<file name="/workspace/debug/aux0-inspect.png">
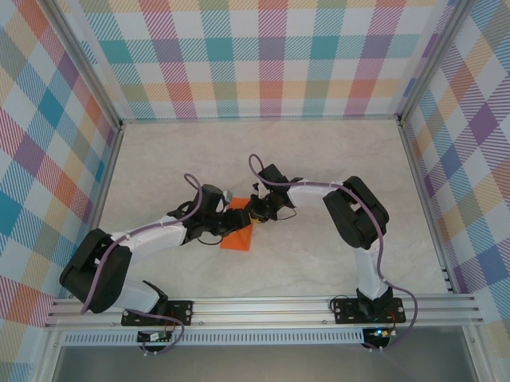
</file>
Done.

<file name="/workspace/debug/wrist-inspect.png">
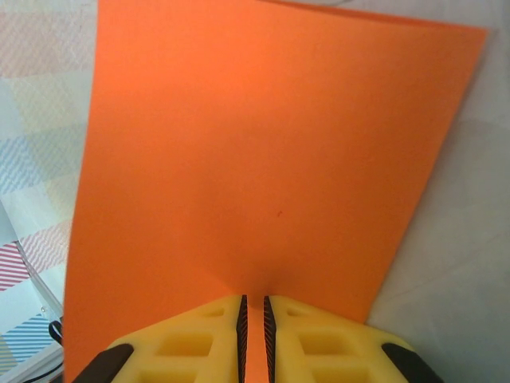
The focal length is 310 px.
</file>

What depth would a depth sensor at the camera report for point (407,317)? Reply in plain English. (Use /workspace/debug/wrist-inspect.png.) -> Depth: 0.063 m.
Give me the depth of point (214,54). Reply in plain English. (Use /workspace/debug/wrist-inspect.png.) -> 0.071 m from the camera.
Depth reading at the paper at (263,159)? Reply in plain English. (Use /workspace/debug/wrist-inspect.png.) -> I'd estimate 0.073 m.
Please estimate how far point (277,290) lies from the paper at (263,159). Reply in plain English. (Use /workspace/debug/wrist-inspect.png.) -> Roughly 0.037 m in a straight line.
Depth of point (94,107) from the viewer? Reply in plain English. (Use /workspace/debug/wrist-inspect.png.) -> Looks like 0.112 m.
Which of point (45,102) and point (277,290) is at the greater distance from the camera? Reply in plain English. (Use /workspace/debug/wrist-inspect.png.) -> Point (45,102) is more distant.
